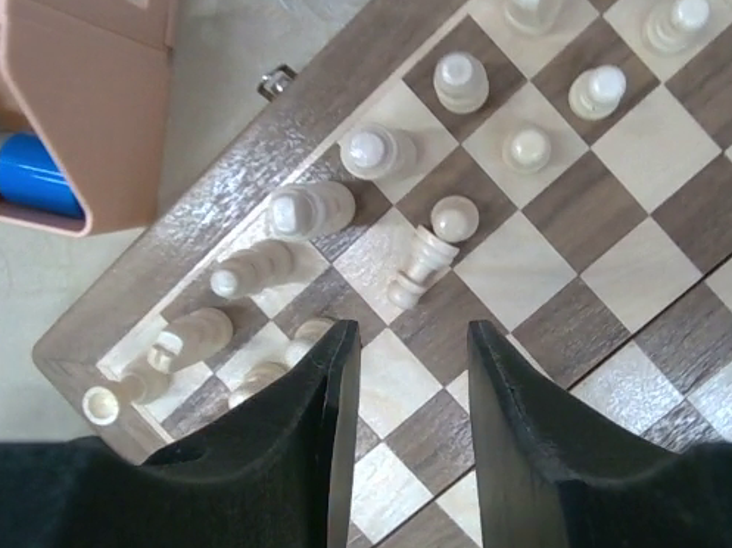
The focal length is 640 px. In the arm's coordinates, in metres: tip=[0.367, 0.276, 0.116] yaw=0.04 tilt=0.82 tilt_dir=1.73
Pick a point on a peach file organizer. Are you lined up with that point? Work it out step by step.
Peach file organizer: at (3, 39)
Where the gripper would land if lowered straight down: (443, 293)
Gap right in the picture ≈ -0.104 m
Gap up in the picture ≈ 0.073 m
Picture right, in the arm's axes = (cos(yaw), sin(yaw)) = (cos(0.04), sin(0.04)) = (0.999, 0.040)
Picture up, in the arm's axes = (-sin(yaw), cos(yaw)) = (-0.040, 0.999)
Move = gap right × picture right + gap up × picture up = -0.104 × (0.999, 0.040) + 0.073 × (-0.040, 0.999) = (-0.107, 0.069) m
Target = tip + move = (0.367, 0.276) + (-0.107, 0.069) = (0.260, 0.345) m
Length of the move = √((-0.107)² + 0.069²) = 0.127 m
Lined up (within 0.02 m)? 0.127 ≥ 0.02, so no
